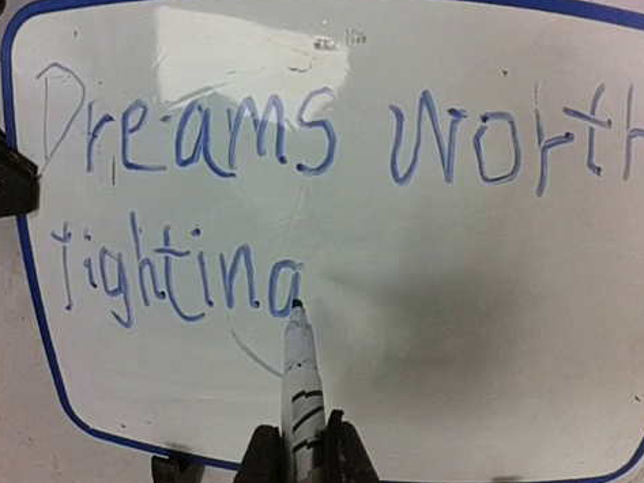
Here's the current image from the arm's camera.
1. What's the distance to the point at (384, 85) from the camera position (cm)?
13.8cm
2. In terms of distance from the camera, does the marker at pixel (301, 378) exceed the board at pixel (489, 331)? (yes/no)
no
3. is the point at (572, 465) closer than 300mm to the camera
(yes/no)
yes
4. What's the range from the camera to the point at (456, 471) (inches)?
7.6in
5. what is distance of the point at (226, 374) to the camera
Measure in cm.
18.5cm
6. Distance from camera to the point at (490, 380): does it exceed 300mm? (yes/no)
no
